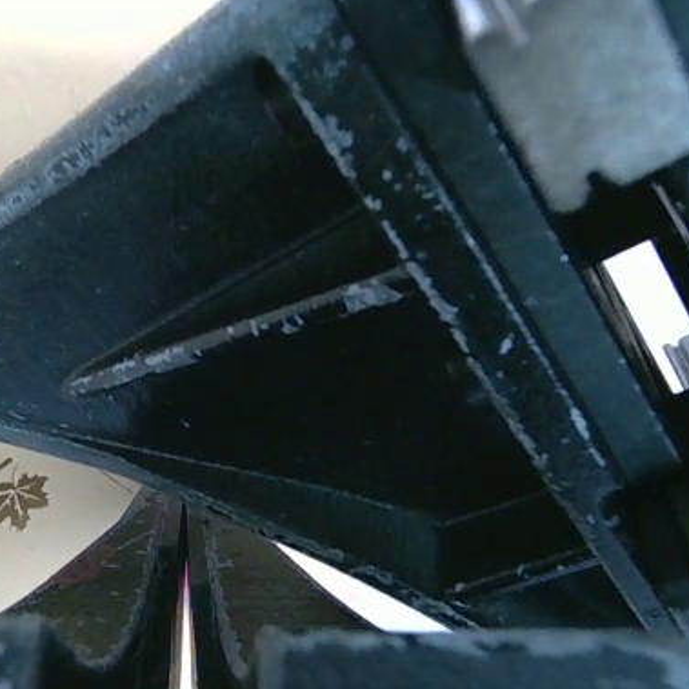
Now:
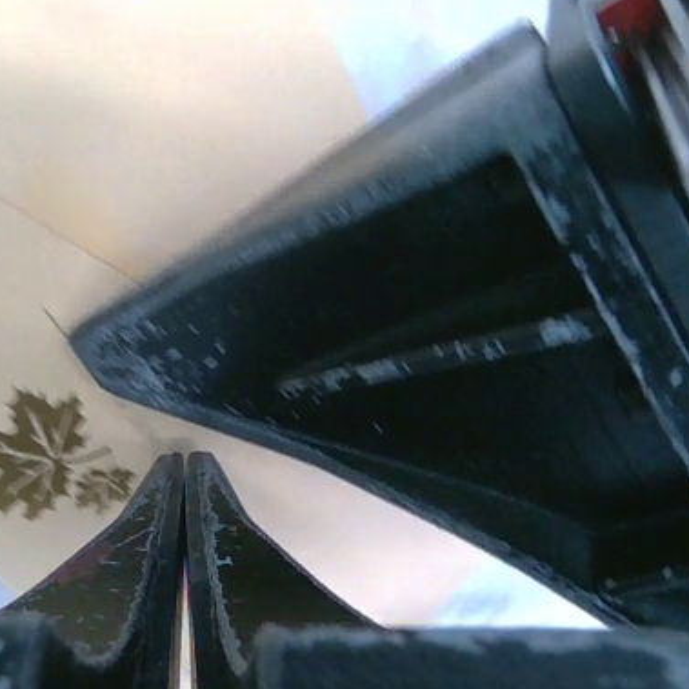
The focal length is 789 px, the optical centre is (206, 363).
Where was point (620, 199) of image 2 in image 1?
moved
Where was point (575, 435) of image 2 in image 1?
moved
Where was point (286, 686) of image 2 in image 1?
on the gripper
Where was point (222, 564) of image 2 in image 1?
on the gripper
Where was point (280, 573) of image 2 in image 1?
on the gripper
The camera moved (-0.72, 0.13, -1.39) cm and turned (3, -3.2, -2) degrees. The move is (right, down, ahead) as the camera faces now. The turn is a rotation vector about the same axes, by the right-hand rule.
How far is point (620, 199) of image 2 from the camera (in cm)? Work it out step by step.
Match in image 1: it moved, so can't triangulate
Depth ≈ 6.7 cm
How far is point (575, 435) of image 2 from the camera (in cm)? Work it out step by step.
Match in image 1: it moved, so can't triangulate
Depth ≈ 9.6 cm
